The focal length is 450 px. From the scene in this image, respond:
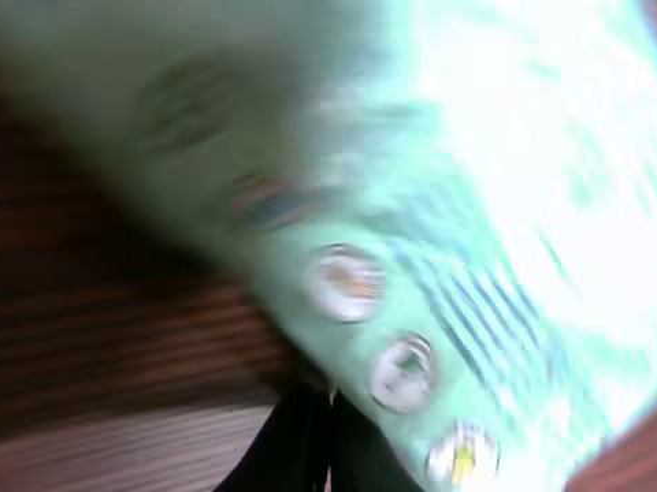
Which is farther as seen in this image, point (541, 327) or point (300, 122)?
point (541, 327)

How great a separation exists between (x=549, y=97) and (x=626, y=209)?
1.46 inches

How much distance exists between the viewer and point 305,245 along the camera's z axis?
83 millimetres

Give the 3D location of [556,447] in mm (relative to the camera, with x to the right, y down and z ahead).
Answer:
(62, 55, 121)

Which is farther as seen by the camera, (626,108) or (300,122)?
(626,108)

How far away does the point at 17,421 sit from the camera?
83mm

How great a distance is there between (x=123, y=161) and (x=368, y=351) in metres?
0.058

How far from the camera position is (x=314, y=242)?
0.083 meters

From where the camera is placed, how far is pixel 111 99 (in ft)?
0.227

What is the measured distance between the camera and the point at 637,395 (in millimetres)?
128

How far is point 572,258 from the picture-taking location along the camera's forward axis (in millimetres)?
103

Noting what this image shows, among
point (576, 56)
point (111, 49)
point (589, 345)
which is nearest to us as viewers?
point (111, 49)

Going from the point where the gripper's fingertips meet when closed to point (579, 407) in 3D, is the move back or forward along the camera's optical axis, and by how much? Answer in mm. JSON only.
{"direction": "forward", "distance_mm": 24}

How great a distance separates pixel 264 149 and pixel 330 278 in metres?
0.027

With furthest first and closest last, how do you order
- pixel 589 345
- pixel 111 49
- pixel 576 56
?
pixel 589 345, pixel 576 56, pixel 111 49

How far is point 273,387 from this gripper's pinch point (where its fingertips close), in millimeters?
11

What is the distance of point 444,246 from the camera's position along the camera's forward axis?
91 millimetres

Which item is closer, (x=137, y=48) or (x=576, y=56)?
(x=137, y=48)

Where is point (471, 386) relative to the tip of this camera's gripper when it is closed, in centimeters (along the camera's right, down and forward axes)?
(3.5, -0.2, 0.7)

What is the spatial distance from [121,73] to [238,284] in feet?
0.138

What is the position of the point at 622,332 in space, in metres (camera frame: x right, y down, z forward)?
(0.076, 0.023, 0.116)

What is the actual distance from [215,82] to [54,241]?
39 mm

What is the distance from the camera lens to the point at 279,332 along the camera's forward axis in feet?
0.309

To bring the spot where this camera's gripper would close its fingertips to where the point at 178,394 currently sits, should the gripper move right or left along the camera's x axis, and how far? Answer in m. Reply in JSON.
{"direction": "left", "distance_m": 0.029}

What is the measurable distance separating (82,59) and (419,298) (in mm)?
73

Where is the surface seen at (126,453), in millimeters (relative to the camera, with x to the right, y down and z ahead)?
(-42, 44, 92)

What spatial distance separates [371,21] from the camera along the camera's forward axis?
7.6cm
